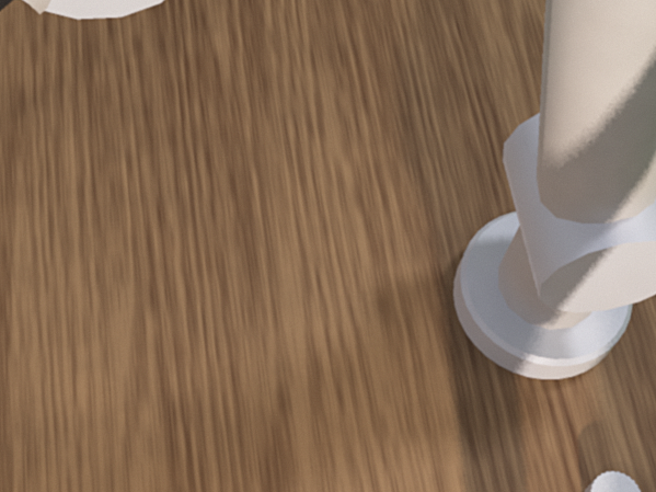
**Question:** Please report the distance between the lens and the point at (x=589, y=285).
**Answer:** Approx. 0.849 m

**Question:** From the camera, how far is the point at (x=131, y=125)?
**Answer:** Approx. 1.045 m

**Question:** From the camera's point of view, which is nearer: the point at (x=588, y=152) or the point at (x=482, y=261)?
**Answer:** The point at (x=588, y=152)

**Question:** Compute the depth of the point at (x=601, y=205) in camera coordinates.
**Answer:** Approx. 0.786 m

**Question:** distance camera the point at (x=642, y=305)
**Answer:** Approx. 1.017 m

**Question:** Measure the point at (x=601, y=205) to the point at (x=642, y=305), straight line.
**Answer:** Approx. 0.258 m

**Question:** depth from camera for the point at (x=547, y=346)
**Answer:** Approx. 0.949 m

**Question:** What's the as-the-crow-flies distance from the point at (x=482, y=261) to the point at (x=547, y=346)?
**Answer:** Approx. 0.086 m

